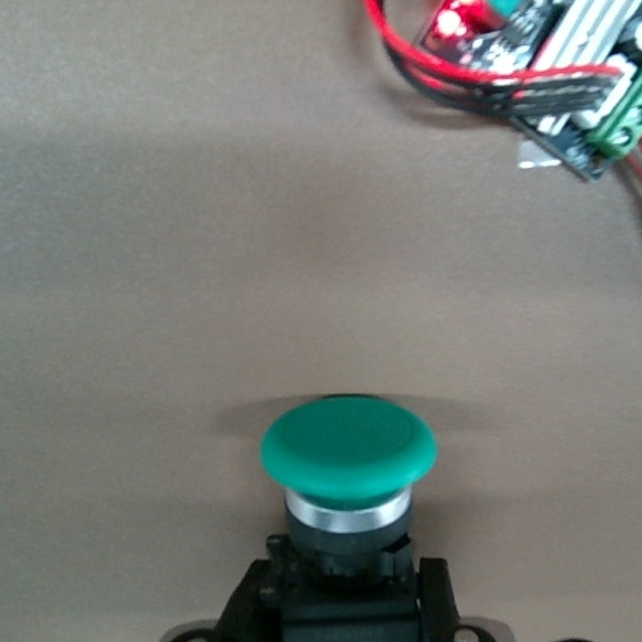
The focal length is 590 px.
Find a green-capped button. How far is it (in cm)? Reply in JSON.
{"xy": [342, 450], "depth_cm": 13.2}
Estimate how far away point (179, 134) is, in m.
0.126
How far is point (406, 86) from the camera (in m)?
0.126
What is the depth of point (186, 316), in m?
0.139
